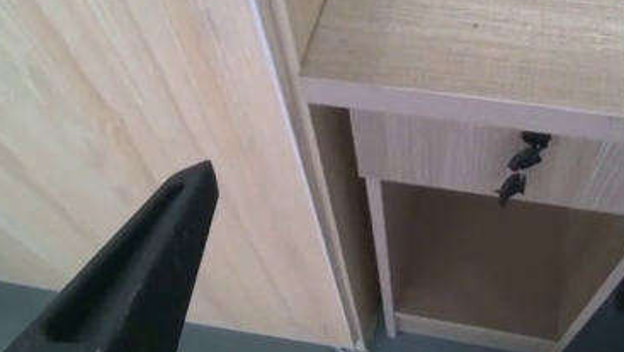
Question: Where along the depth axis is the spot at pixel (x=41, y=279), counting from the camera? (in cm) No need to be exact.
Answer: The camera is 96 centimetres from the spot at pixel (x=41, y=279).

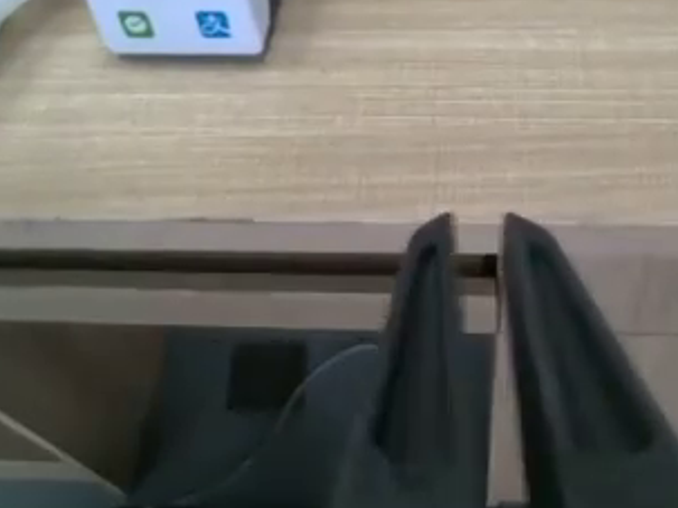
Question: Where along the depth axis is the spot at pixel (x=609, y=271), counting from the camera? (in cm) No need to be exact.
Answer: The camera is 38 centimetres from the spot at pixel (x=609, y=271).

